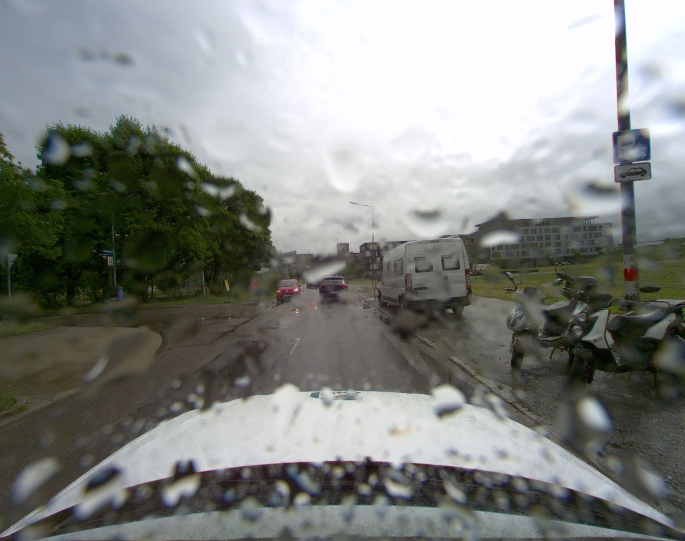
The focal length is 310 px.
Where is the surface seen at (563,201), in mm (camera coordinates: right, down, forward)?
(3227, -990, 4648)

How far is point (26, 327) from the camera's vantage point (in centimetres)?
1117

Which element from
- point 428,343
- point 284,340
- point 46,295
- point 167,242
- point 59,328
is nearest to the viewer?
point 428,343

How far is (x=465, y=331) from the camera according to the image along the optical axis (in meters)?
7.32

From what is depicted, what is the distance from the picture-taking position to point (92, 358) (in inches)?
256

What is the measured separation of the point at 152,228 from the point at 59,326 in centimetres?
1134

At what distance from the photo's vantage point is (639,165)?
453 centimetres

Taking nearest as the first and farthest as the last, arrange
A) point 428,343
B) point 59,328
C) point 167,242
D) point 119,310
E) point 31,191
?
point 428,343 → point 31,191 → point 59,328 → point 119,310 → point 167,242

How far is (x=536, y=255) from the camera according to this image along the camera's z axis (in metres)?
20.1

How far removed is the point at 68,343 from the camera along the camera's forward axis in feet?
27.7

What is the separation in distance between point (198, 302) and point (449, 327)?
18.6 metres

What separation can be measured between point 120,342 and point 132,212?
64.7 feet

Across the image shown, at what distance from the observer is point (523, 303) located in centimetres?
467

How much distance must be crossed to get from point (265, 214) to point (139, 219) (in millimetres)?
15072

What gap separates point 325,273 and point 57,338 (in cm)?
1191

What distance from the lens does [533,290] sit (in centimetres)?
461

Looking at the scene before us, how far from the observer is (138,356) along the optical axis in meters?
6.58

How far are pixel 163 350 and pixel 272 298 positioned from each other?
704 inches

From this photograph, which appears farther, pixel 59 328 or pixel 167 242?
pixel 167 242

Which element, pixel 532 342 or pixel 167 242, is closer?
pixel 532 342

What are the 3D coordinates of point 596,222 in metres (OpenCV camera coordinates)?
(3.52, -0.65, 4.43)

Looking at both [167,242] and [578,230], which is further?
[167,242]

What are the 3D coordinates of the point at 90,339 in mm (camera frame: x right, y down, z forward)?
(-7512, 2022, 8834)
